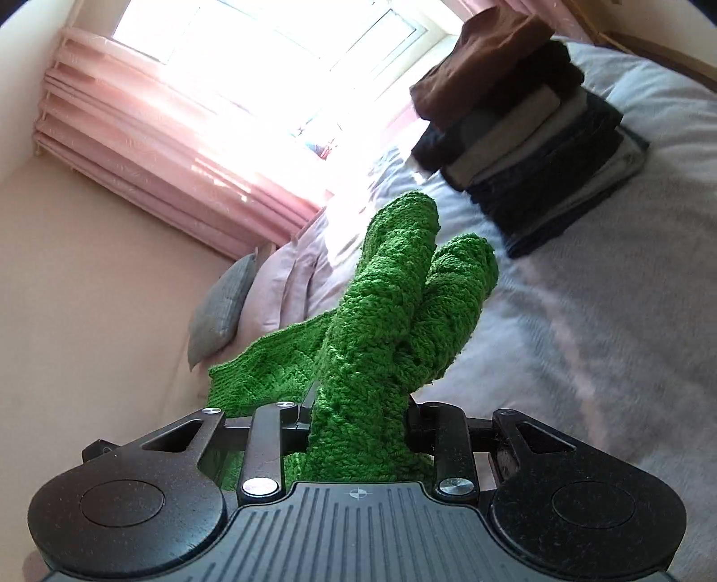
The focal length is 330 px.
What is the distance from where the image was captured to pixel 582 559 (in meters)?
0.033

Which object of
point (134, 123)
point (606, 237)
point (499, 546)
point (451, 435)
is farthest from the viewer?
point (134, 123)

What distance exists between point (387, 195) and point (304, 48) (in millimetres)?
1753

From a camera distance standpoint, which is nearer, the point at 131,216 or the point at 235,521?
the point at 235,521

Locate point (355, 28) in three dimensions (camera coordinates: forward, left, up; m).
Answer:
(1.748, 0.034, 1.985)

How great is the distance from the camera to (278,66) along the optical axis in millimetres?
1911

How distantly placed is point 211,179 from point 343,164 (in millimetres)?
812

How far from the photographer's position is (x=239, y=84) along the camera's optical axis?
1.983 meters

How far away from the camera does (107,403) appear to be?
125.0 cm

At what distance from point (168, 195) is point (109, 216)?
461mm

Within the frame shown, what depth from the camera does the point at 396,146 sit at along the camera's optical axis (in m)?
1.151

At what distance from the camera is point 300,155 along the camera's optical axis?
5.669 feet

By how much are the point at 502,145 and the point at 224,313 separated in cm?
99.5

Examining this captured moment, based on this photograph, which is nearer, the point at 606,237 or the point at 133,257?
the point at 606,237

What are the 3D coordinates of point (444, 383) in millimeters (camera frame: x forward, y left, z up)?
(531, -139, -118)

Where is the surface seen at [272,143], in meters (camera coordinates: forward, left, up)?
(1.661, 0.485, 0.931)

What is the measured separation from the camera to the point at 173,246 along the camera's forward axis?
6.703ft

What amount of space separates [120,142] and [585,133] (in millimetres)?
2282

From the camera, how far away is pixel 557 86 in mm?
351

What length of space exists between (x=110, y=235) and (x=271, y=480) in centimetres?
233.0

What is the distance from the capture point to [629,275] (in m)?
0.346

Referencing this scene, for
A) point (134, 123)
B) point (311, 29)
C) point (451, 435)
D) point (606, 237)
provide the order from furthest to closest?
point (311, 29)
point (134, 123)
point (606, 237)
point (451, 435)

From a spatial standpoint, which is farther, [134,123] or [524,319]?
[134,123]
